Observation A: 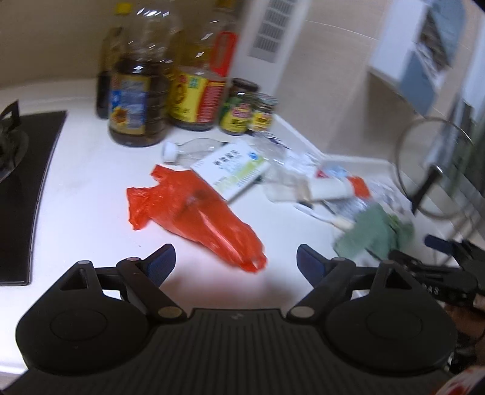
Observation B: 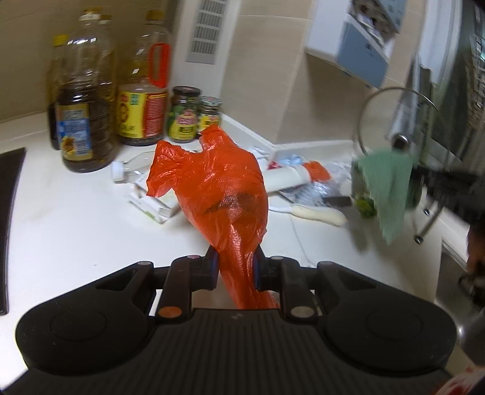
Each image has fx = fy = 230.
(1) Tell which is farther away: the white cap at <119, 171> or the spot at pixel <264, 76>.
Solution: The farther one is the spot at pixel <264, 76>.
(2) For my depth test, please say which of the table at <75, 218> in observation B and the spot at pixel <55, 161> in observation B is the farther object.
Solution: The spot at pixel <55, 161> in observation B is farther.
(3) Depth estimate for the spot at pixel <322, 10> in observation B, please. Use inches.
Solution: 11.3 inches, roughly.
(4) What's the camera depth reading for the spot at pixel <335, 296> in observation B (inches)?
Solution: Depth: 2.7 inches.
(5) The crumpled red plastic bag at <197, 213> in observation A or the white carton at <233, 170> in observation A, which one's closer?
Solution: The crumpled red plastic bag is closest.
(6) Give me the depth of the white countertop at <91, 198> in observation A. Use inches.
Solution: About 9.9 inches.
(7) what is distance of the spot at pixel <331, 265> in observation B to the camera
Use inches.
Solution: The spot at pixel <331, 265> in observation B sits about 3.6 inches away.
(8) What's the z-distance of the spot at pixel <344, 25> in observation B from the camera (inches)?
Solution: About 10.6 inches.
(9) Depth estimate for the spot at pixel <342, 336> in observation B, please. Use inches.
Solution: That's 1.8 inches.
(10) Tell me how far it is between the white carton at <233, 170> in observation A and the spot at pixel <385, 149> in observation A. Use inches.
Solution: They're about 21.7 inches apart.
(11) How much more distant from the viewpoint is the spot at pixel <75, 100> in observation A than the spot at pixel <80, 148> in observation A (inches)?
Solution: Around 4.4 inches, I think.
